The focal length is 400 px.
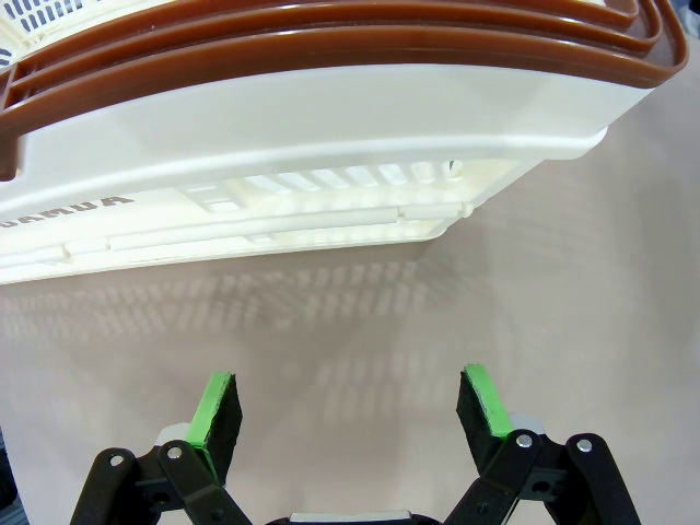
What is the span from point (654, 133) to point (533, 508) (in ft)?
1.106

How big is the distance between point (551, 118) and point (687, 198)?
332mm

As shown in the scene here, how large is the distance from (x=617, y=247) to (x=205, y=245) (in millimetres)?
293

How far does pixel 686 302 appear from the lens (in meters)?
0.258

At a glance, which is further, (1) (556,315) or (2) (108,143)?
(1) (556,315)

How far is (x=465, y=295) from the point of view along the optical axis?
252mm

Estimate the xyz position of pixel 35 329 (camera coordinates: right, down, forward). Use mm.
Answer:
(-245, 47, 239)

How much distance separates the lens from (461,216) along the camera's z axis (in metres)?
0.171

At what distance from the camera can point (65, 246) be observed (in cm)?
15.6

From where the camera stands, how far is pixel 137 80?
0.051m

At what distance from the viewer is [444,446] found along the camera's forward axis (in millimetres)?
242

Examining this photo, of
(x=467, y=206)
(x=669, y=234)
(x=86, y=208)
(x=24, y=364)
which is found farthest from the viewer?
(x=669, y=234)

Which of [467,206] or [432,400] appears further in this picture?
[432,400]

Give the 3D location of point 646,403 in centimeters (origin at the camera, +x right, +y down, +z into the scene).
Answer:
(24.5, 11.0, 24.8)

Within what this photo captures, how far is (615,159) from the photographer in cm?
26.7

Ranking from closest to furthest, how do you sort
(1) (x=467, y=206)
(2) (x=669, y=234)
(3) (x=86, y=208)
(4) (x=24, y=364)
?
(3) (x=86, y=208) → (1) (x=467, y=206) → (4) (x=24, y=364) → (2) (x=669, y=234)

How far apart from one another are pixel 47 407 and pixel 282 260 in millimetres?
225

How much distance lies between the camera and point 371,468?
0.786 ft

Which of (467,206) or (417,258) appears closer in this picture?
(467,206)

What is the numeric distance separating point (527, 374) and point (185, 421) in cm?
23.5

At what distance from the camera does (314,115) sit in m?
0.070

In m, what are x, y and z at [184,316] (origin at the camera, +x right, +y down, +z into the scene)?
(-0.109, 0.031, 0.245)

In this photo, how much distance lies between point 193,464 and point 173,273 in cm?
18.2
